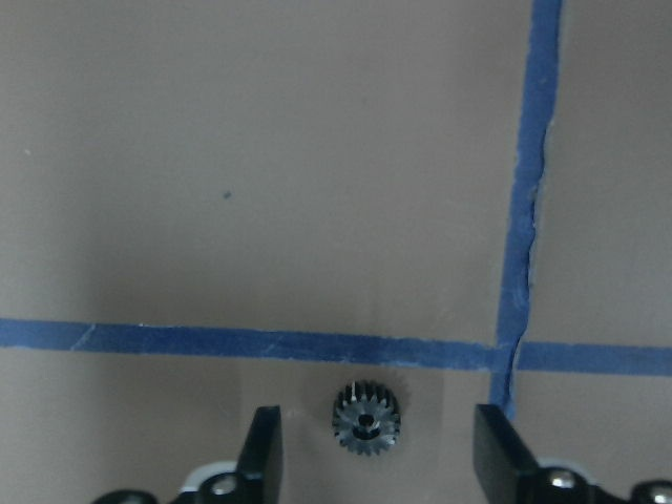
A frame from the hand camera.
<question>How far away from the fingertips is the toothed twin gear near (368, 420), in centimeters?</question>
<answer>0.5cm.</answer>
